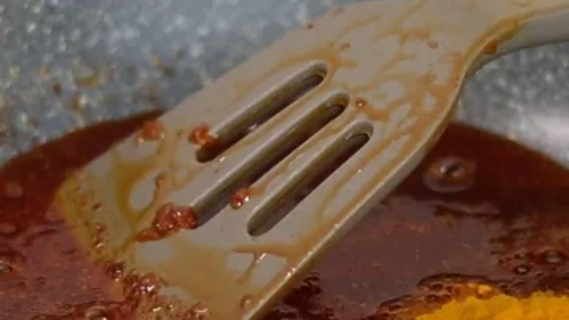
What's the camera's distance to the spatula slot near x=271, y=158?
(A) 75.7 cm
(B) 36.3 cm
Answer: (B) 36.3 cm
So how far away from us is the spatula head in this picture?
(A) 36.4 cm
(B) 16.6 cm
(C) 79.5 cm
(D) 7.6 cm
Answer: (A) 36.4 cm
